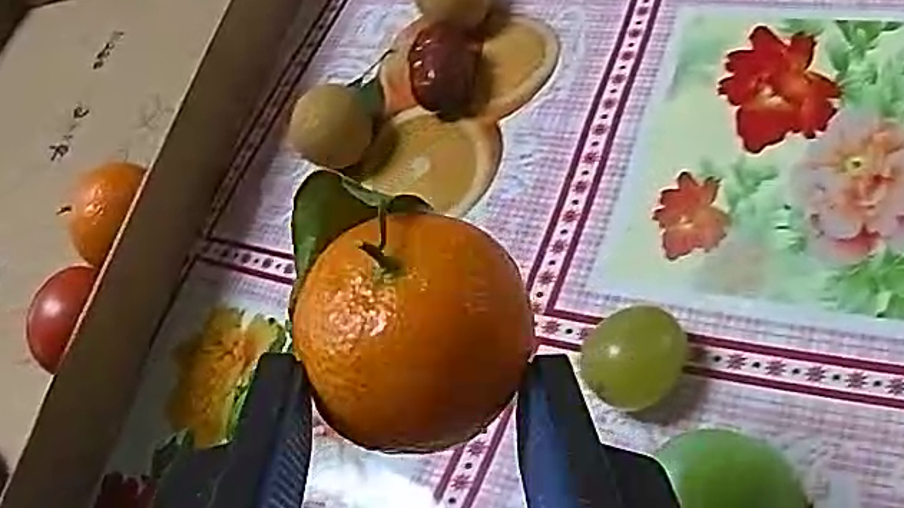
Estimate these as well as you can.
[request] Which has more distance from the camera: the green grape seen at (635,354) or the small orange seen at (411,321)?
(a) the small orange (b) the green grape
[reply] b
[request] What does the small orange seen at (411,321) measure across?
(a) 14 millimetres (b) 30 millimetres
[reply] b
